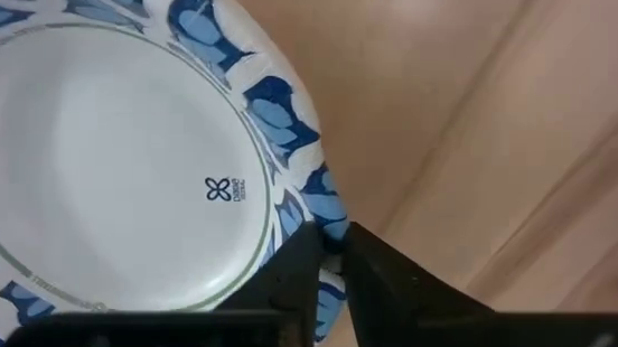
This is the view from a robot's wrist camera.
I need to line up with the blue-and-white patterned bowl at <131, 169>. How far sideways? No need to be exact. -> Should be 8 centimetres left.
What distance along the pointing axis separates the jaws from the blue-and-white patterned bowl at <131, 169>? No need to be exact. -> 4 centimetres along the approach axis.
